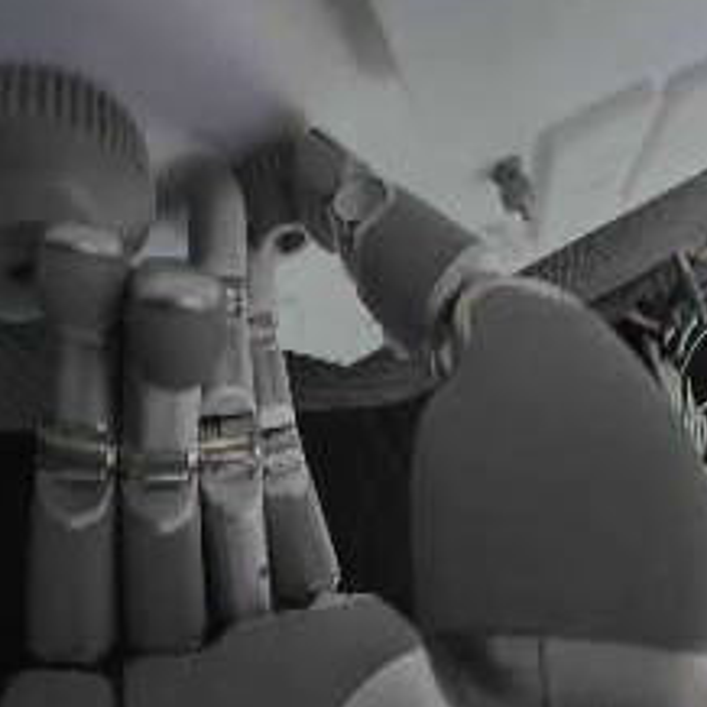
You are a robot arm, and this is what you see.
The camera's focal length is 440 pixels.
camera-nearest of pixel (413, 85) and pixel (108, 11): Pixel (108, 11)
viewer distance to pixel (510, 30): 10.0 cm
distant one of pixel (672, 212), pixel (426, 95): Pixel (672, 212)
front-most of pixel (377, 134), pixel (82, 43): Pixel (82, 43)
real distance pixel (82, 43) to pixel (108, 11): 0.8 cm
direct distance pixel (510, 30)–pixel (413, 85): 2.9 cm
